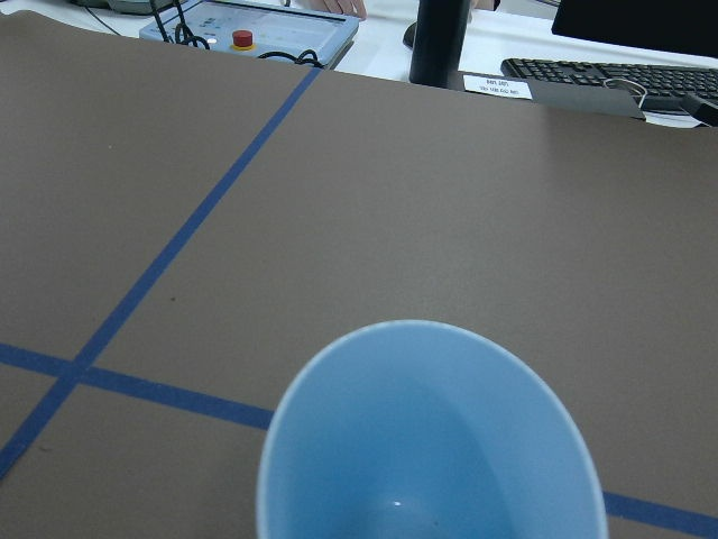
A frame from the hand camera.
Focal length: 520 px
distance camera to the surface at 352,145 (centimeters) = 42
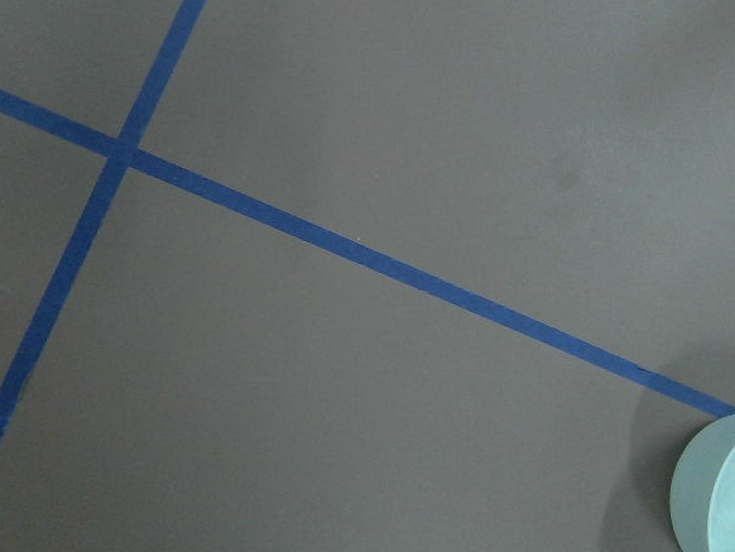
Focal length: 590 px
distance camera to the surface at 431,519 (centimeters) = 31
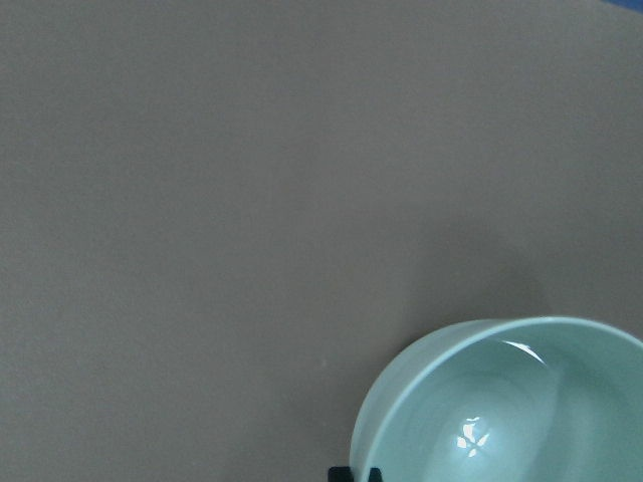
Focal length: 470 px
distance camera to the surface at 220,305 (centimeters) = 17
